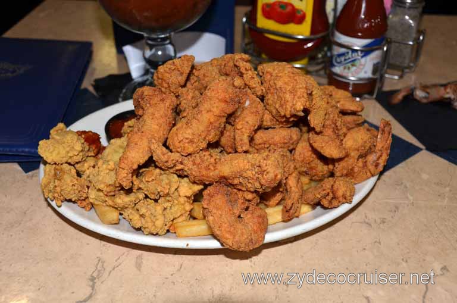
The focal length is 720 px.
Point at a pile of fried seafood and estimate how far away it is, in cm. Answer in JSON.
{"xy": [222, 149], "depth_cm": 69.1}
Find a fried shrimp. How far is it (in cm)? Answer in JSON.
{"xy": [146, 129], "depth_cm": 64.9}
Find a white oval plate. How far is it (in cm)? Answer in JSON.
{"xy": [172, 239], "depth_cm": 61.5}
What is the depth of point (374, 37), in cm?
85.6
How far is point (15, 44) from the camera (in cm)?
98.5
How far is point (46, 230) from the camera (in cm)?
68.9
